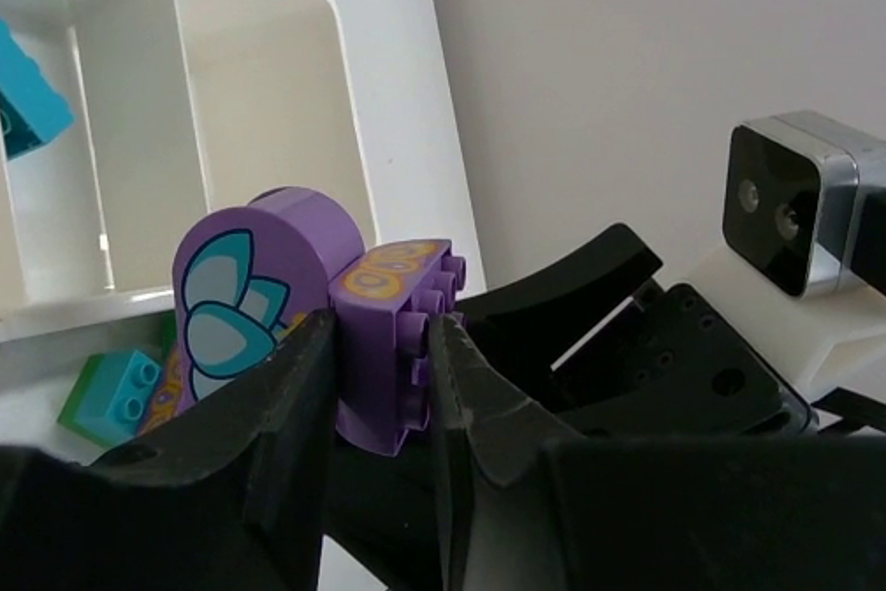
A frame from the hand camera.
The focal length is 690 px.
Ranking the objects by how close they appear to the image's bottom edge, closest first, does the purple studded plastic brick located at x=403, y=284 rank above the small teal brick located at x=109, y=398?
no
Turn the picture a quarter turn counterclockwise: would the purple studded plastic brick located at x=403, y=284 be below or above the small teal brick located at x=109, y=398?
above
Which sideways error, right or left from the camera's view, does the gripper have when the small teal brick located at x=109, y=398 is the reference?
right
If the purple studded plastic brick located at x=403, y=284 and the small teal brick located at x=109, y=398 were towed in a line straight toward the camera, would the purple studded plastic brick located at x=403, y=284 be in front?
yes
